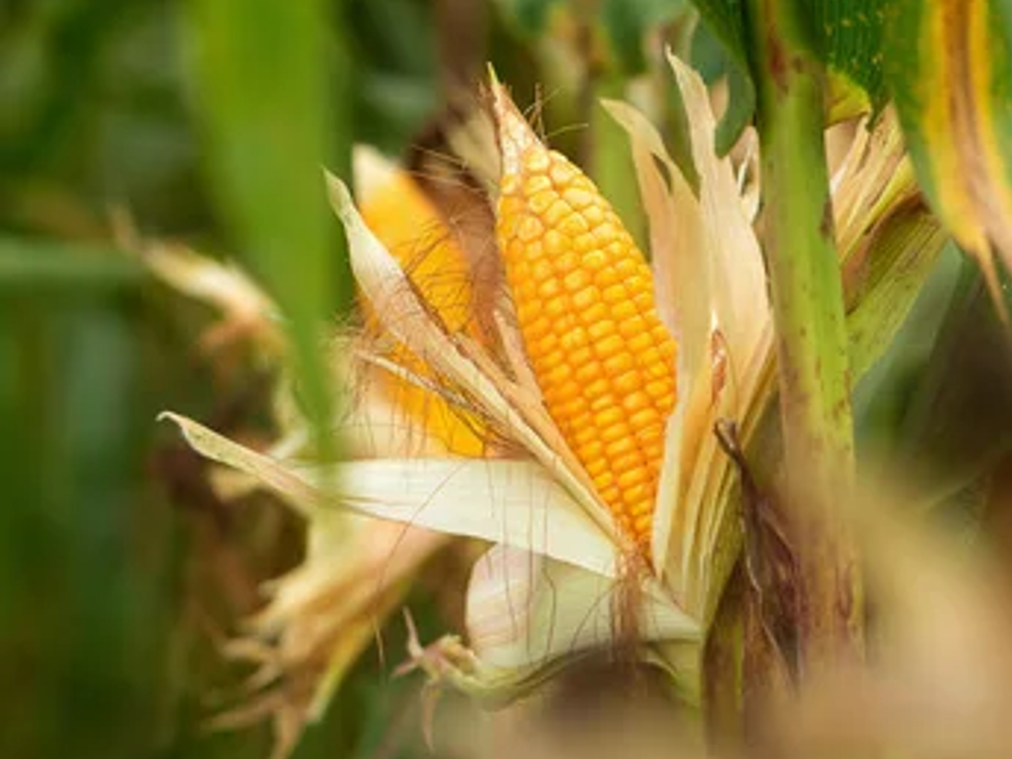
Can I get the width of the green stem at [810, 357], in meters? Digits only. 0.019
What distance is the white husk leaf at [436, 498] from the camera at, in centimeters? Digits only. 107.5
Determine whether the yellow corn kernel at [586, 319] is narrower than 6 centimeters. Yes
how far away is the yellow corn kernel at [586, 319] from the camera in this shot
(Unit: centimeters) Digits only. 105.7
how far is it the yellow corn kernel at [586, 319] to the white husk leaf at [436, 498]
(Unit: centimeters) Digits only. 7.7
